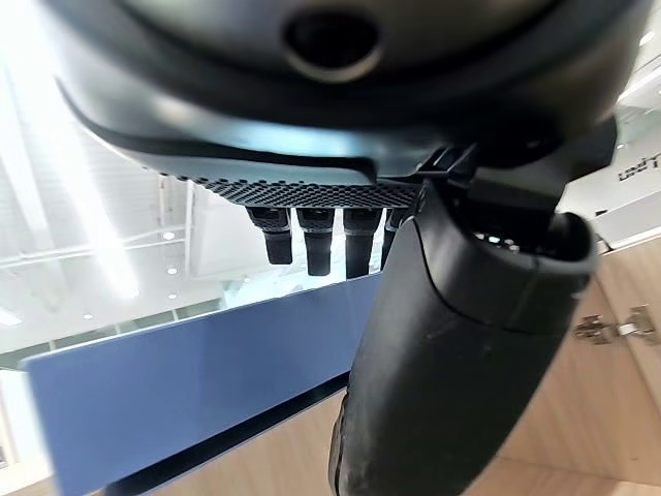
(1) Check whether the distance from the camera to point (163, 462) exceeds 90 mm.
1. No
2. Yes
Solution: 2
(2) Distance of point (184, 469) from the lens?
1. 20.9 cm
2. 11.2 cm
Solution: 2
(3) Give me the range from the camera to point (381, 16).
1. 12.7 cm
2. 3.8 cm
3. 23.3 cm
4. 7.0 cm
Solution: 2
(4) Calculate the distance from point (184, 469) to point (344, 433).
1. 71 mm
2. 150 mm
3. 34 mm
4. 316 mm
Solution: 1
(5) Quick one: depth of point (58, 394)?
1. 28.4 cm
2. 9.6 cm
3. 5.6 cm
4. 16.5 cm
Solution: 2
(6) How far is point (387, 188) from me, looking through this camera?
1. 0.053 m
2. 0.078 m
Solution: 2
